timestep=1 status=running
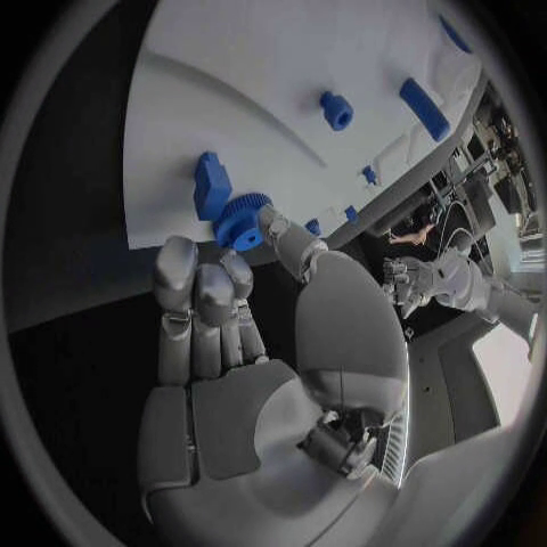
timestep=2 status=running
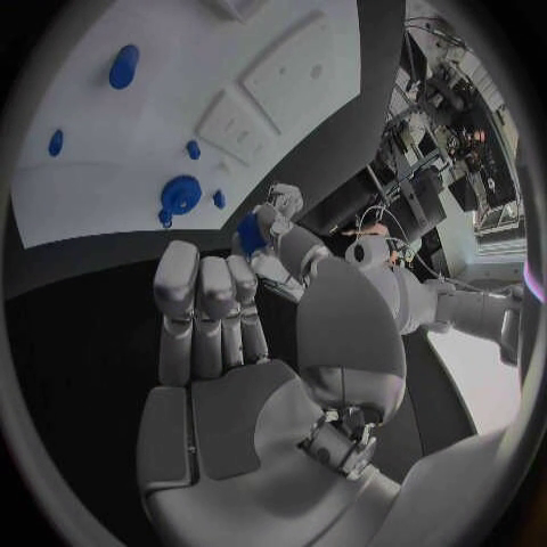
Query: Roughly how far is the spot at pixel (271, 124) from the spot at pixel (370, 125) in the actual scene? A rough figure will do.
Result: about 30 cm
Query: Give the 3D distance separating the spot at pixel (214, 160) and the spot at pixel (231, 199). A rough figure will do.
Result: about 11 cm
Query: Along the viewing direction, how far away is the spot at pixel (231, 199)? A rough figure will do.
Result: about 30 cm
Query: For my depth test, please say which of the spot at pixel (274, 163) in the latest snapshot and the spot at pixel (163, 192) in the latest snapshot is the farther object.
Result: the spot at pixel (274, 163) in the latest snapshot
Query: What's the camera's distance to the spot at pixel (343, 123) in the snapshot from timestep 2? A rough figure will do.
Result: about 24 cm
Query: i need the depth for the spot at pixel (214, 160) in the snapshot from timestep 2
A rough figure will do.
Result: about 19 cm
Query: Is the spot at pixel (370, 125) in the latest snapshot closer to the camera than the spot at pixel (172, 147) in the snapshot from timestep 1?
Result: no
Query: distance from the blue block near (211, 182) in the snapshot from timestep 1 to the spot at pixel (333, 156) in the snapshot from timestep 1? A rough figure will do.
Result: about 12 cm
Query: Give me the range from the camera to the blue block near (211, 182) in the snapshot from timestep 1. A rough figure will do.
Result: about 6 cm
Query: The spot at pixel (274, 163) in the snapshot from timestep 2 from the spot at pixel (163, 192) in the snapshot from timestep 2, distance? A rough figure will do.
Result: about 20 cm
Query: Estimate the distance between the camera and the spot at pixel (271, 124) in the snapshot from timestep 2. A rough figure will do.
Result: about 18 cm
